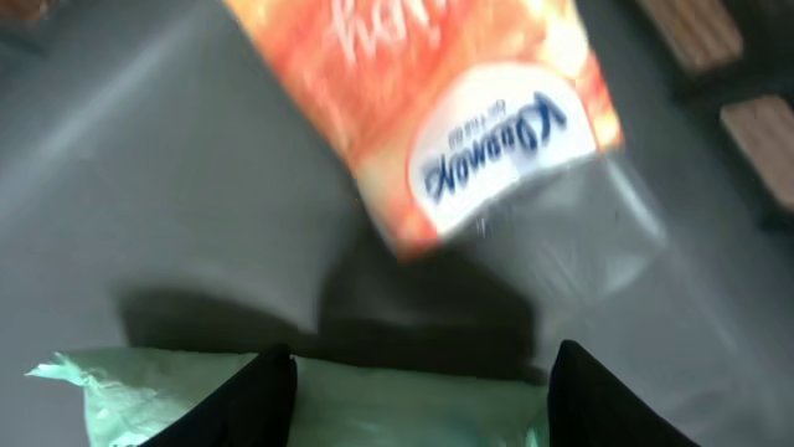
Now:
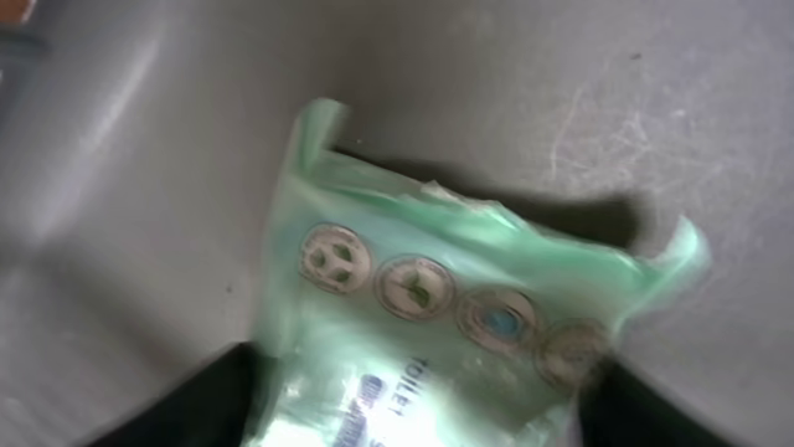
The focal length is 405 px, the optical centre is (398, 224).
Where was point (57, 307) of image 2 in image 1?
out of view
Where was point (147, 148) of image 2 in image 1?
out of view
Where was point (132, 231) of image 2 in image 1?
out of view
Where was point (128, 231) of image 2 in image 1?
out of view
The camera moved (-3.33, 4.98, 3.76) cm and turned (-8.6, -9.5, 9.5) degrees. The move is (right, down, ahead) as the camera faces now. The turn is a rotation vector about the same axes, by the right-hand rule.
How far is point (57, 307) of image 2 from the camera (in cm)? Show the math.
In image 1: out of view, so can't triangulate
Estimated depth ~ 12.0 cm
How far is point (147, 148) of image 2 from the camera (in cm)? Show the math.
In image 1: out of view, so can't triangulate
Estimated depth ~ 10.2 cm
